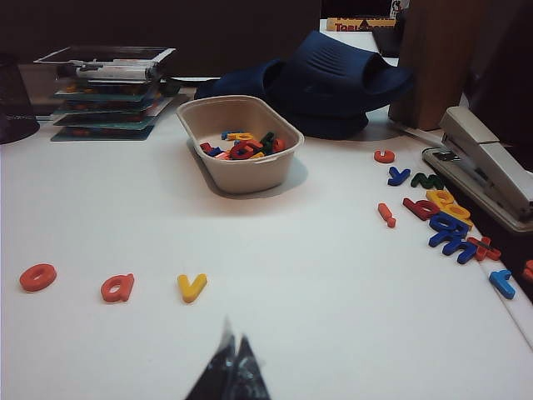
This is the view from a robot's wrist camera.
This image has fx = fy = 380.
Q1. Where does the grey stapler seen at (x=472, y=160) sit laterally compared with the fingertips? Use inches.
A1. right: 8.3 inches

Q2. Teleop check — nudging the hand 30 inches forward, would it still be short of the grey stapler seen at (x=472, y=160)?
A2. no

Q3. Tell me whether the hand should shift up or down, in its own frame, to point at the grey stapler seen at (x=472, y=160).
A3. down

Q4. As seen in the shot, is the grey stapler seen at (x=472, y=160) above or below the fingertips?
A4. above

